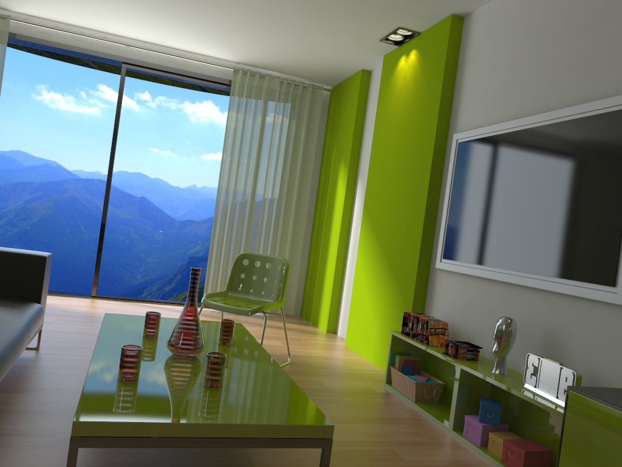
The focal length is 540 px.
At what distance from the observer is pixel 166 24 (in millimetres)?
4819

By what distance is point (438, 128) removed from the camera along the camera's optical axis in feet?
12.5

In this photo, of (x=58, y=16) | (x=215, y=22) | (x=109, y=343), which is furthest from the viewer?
(x=58, y=16)

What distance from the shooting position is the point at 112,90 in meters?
11.2

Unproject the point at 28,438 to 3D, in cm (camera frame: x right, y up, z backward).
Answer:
(-114, -82, -216)

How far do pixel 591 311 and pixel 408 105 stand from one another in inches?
91.1

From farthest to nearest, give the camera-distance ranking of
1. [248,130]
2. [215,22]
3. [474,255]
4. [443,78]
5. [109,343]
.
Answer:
[248,130], [215,22], [443,78], [474,255], [109,343]

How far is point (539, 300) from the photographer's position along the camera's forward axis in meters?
2.80

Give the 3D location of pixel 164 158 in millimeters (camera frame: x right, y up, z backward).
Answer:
(-3149, 1617, -11613)

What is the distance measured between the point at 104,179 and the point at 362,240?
26.6 feet

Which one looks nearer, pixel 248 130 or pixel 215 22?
pixel 215 22

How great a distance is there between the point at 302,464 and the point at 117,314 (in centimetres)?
148

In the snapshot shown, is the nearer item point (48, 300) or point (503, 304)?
point (503, 304)

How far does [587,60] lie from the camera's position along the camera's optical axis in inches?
106

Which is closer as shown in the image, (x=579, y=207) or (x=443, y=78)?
(x=579, y=207)

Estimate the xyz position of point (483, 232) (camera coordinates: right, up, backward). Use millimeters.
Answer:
(1045, 6, -3269)

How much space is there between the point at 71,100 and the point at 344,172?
781 cm

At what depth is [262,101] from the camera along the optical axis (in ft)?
19.1

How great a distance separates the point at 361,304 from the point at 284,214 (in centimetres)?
169

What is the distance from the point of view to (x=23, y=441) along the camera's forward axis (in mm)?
2137

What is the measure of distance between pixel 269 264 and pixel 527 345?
347 centimetres

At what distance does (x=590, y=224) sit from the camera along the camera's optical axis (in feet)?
8.22

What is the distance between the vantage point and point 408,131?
13.8 ft
